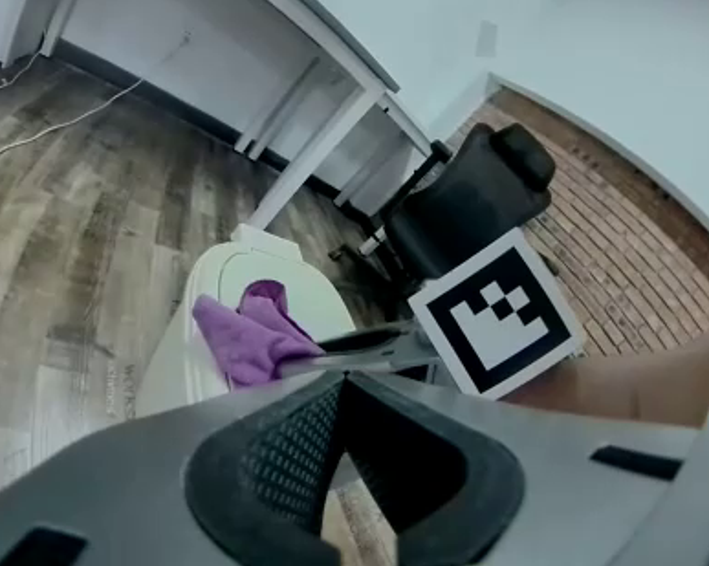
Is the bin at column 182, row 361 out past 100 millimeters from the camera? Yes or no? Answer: yes
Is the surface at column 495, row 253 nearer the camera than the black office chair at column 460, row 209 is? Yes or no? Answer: yes
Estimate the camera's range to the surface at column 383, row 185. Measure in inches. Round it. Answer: roughly 75 inches
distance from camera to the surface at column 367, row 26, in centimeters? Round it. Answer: roughly 105 centimeters
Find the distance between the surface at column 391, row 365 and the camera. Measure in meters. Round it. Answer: roughly 0.15 meters
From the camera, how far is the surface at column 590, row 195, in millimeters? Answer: roughly 1106 millimeters
